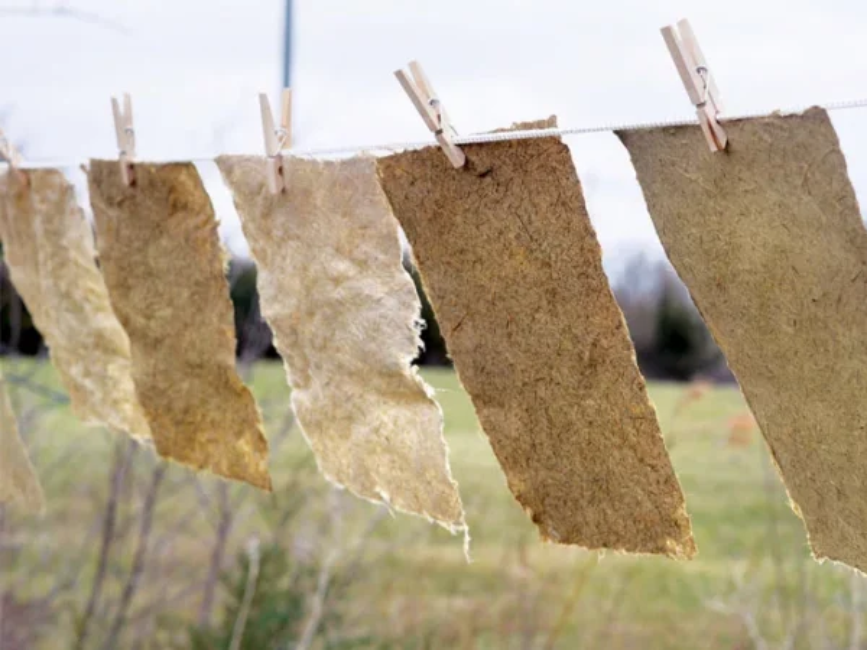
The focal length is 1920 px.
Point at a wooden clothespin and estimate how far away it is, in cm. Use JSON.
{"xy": [697, 80], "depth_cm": 104.3}
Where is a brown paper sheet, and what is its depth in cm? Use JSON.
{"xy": [814, 343], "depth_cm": 104.4}
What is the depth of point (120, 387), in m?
1.485
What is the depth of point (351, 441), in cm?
125.5
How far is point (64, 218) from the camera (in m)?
1.469
